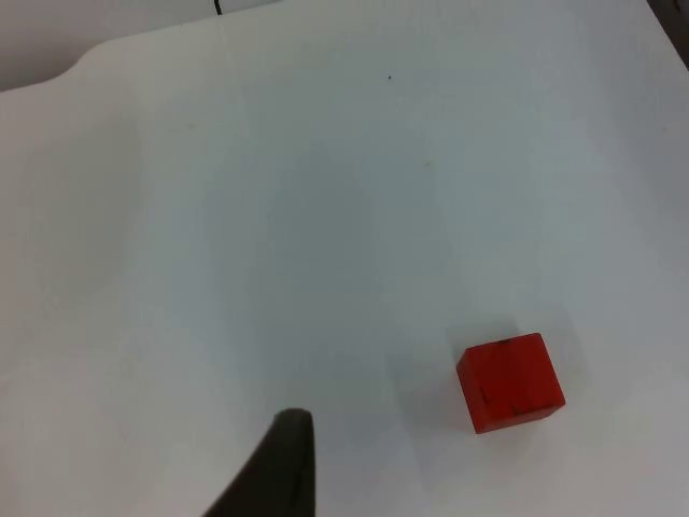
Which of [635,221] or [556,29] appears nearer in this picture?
[635,221]

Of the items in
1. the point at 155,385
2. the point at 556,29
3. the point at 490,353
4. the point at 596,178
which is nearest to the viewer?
the point at 490,353

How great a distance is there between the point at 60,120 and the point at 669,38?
0.531 meters

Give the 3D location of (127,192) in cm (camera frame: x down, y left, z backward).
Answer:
(-6.9, 17.5, -53.5)

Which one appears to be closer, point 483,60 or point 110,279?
point 110,279

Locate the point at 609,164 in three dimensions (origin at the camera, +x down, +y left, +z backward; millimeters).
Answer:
(-91, -213, -530)

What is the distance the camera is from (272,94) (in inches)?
22.38

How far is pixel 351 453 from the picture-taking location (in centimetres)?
44.6

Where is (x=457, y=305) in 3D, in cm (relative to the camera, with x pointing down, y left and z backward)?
(2.1, -8.4, -48.6)

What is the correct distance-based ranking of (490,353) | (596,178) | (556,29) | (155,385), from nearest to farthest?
(490,353) < (155,385) < (596,178) < (556,29)

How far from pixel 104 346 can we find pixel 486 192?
1.030 ft

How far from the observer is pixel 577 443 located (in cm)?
44.5

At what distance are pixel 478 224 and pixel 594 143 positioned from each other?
12.2cm

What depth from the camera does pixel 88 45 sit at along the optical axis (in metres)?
0.593

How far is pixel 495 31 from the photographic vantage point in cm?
58.7

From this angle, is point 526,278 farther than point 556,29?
No

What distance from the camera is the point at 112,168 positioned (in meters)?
0.544

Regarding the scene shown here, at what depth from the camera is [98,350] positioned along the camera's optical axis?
1.582ft

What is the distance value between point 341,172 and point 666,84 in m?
0.286

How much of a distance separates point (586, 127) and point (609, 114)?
0.080ft

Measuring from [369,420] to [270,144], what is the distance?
0.243m

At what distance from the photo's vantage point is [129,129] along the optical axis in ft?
1.835

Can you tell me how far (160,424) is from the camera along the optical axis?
0.459m
